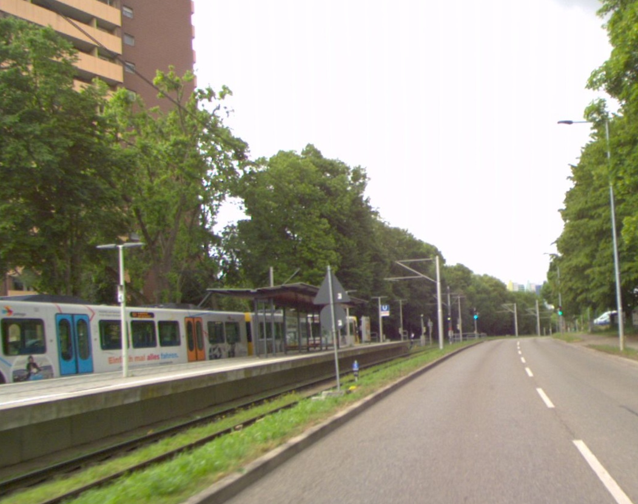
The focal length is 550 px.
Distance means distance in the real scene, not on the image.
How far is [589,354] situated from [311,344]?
16817 mm

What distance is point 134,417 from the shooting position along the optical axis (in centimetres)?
1422

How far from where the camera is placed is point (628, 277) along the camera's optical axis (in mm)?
24160

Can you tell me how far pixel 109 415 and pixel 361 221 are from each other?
5171 cm

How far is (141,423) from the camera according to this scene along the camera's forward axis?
14.4 metres

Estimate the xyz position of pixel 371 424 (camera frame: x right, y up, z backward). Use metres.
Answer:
(0.91, -2.97, -9.37)

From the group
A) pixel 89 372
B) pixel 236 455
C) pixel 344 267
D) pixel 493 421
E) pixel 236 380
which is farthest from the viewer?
pixel 344 267

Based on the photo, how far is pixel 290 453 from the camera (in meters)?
7.00

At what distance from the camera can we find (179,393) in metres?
14.7

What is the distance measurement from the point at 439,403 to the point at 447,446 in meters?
4.19

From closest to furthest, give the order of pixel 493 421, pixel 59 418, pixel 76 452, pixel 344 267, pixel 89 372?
pixel 493 421 < pixel 59 418 < pixel 76 452 < pixel 89 372 < pixel 344 267

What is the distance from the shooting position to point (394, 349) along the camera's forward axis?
44.7m

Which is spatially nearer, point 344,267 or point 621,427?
point 621,427

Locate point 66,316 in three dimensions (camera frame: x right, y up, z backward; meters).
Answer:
(-8.05, -2.34, -21.26)

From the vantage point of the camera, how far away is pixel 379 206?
226 ft

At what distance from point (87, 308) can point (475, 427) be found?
17.4m

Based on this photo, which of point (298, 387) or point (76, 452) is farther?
point (298, 387)

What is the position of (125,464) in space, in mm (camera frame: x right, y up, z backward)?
(-3334, -3840, -10713)

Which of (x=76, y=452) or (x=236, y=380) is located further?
(x=236, y=380)

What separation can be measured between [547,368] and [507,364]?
115 inches

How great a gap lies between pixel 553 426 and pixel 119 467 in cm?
752

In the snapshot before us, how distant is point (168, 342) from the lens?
27.1 metres

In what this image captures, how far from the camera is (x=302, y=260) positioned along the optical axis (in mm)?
56282
